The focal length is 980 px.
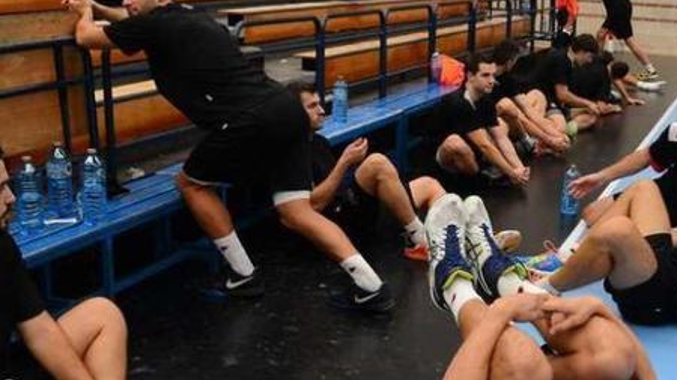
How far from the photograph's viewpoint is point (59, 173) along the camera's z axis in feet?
15.1

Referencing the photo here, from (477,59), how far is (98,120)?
3210 millimetres

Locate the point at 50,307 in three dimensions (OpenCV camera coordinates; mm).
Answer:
(-1316, 545, 4639)

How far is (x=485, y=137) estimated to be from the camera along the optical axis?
25.0ft

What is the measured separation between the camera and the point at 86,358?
11.8ft

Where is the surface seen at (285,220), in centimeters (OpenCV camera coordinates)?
(-28, 16, 530)

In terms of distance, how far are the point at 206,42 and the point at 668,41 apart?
48.6 feet

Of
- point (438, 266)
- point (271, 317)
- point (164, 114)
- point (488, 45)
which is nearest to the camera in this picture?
point (438, 266)

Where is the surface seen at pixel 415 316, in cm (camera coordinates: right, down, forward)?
(40, 65, 500)

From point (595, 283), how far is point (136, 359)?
8.19ft

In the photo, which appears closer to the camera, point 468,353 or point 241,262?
point 468,353

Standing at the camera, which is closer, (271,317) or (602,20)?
(271,317)

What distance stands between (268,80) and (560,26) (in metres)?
10.8

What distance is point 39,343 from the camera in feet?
11.1

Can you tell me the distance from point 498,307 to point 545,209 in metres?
4.30

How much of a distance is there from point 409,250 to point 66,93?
2.17 metres

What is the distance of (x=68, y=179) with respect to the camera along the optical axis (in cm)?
466

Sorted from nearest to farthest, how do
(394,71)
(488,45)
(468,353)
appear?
(468,353)
(394,71)
(488,45)

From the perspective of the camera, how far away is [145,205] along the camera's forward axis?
5.07 m

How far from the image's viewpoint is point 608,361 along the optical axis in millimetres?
3005

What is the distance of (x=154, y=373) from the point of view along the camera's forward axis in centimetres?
428

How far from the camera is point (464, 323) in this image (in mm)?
3524

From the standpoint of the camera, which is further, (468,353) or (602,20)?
(602,20)
